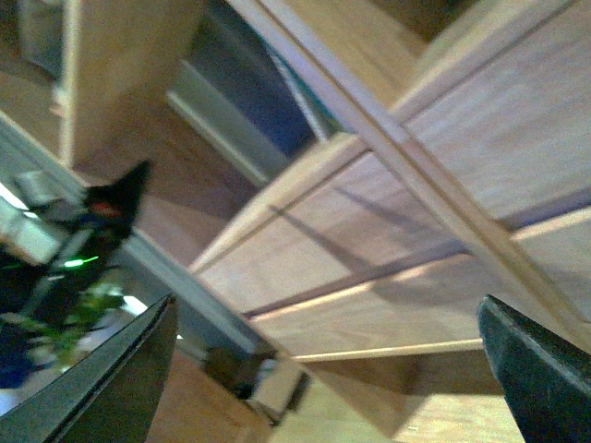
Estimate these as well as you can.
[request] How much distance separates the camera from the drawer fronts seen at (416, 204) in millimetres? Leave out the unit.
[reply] 392
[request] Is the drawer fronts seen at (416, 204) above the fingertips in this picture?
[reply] yes
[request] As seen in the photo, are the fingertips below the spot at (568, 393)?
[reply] no
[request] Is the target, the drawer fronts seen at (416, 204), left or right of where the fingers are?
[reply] right
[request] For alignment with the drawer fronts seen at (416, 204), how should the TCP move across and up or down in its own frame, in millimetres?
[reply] 119 to the right / 107 down
